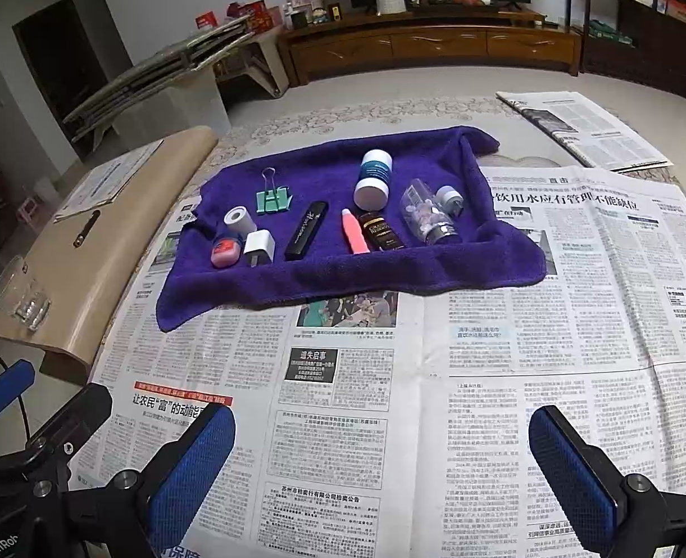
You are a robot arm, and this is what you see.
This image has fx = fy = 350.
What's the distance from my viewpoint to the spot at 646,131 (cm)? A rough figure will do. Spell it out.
one hundred nine centimetres

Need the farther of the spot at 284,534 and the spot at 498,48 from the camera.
the spot at 498,48

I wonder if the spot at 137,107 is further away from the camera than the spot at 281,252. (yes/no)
yes

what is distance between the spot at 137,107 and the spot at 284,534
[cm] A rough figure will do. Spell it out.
one hundred seventy-one centimetres

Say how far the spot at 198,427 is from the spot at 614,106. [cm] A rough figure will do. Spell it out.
two hundred twelve centimetres

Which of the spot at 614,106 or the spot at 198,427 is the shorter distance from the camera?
the spot at 198,427

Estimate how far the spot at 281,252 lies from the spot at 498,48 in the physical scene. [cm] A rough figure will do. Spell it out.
two hundred three centimetres

